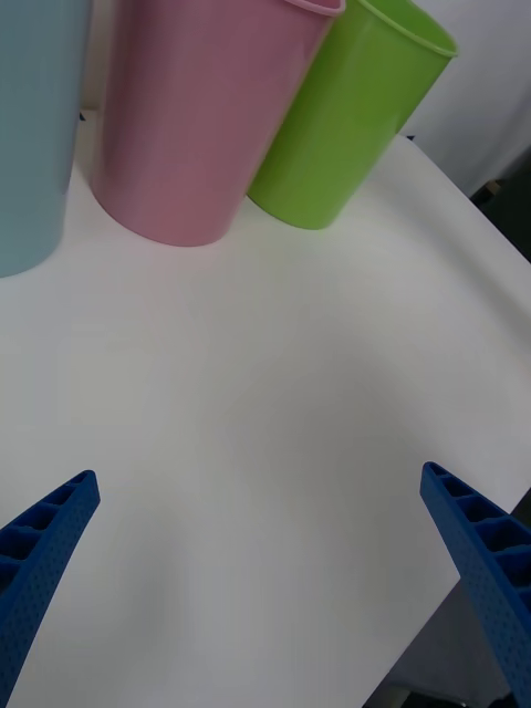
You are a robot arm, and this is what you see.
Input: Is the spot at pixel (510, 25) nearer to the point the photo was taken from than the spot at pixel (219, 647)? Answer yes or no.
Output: No.
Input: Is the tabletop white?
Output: Yes, it's white.
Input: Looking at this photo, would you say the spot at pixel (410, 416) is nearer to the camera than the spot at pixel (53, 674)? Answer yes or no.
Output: No.
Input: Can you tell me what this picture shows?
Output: A robot gripper's two blue fingers reach over a white tabletop where light blue, pink and green bins stand in a row.
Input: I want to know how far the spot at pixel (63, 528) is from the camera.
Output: It's about 11.9 cm away.
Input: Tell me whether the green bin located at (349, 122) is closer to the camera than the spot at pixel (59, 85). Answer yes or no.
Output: No.
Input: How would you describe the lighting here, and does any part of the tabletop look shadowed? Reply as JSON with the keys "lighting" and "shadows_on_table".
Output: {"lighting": "soft and fairly dim", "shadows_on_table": true}
